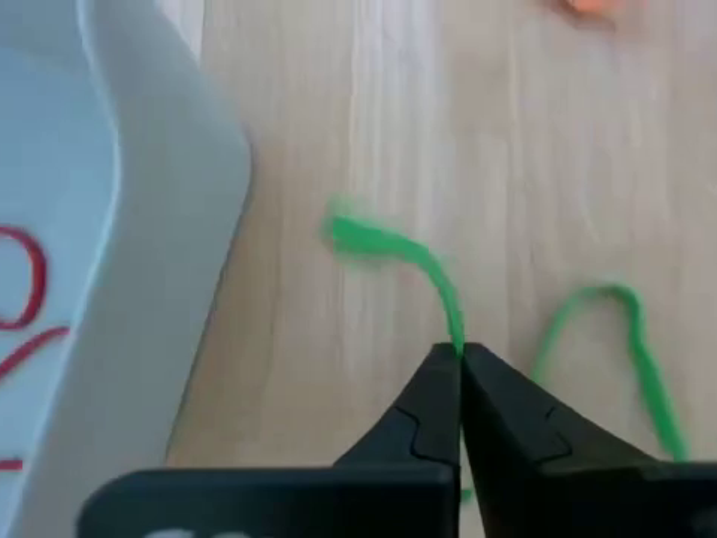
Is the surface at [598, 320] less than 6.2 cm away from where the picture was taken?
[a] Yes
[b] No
b

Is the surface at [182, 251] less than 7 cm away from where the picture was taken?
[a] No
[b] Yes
a

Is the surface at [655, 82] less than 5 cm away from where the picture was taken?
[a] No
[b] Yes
a

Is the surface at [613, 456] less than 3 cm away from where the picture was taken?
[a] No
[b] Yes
a

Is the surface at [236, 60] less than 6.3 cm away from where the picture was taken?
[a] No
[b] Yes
a

